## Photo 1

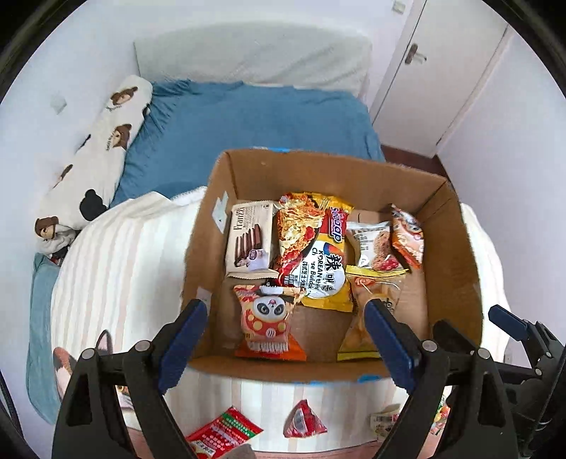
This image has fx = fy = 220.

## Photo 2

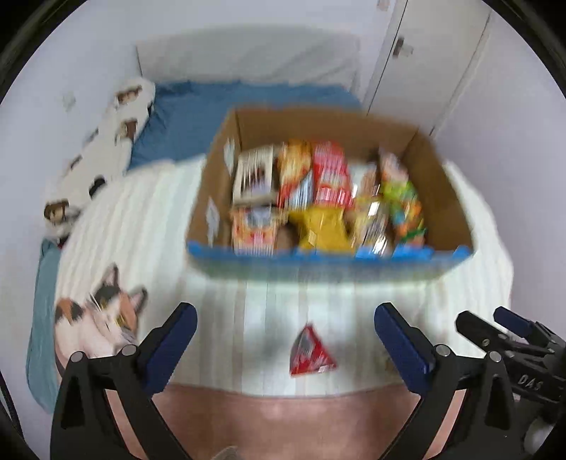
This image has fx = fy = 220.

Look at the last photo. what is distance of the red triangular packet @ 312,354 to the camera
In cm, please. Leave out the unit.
25.8
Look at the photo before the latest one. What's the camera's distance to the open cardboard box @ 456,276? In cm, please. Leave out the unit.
23.7
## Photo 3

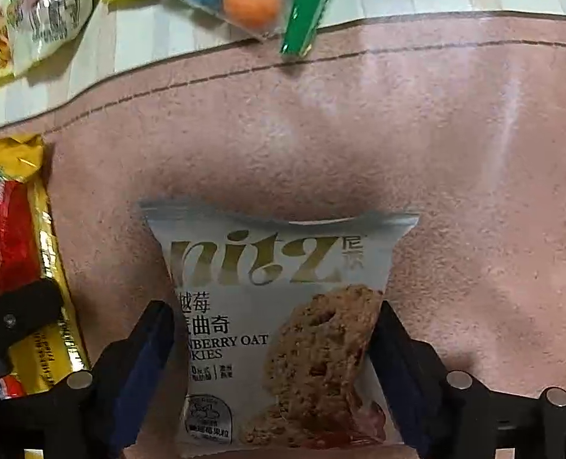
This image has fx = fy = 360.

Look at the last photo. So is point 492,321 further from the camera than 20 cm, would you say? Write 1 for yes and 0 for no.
0
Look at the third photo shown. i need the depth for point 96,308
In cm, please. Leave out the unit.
13.6
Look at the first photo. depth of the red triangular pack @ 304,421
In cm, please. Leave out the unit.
20.1
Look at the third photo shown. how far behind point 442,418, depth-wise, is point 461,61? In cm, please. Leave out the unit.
4.2
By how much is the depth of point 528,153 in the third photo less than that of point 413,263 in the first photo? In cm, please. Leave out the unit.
17.6
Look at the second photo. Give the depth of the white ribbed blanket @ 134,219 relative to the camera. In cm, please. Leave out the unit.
31.0
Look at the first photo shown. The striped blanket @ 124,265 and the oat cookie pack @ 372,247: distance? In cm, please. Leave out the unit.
38.1
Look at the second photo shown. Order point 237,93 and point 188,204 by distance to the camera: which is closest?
point 188,204
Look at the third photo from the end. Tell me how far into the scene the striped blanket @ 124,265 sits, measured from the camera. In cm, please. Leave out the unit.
27.4
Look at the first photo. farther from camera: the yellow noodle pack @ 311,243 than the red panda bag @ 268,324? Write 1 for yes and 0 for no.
1
